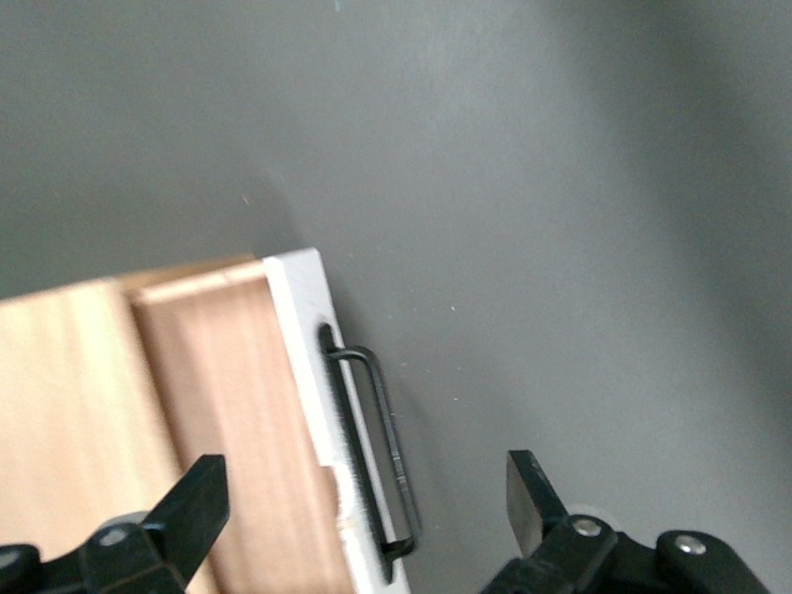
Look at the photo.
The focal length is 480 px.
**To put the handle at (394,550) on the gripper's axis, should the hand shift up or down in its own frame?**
down

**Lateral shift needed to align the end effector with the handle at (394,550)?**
0.6 cm to the right

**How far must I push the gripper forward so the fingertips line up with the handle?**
18.2 cm

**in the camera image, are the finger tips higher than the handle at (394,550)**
yes

